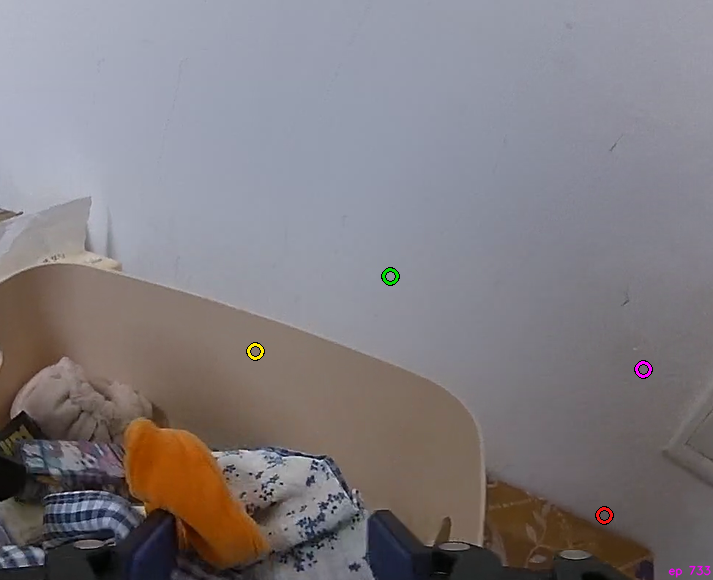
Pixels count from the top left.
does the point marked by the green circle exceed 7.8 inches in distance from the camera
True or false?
true
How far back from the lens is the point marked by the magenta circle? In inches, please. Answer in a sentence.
The camera is 12.7 inches from the point marked by the magenta circle.
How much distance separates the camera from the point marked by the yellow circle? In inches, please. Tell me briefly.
Looks like 12.1 inches.
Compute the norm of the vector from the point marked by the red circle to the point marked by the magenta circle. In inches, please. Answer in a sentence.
I'd say 5.2 inches.
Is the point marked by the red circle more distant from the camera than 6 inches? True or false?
true
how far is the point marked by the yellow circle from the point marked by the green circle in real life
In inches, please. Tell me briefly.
~4.4 inches
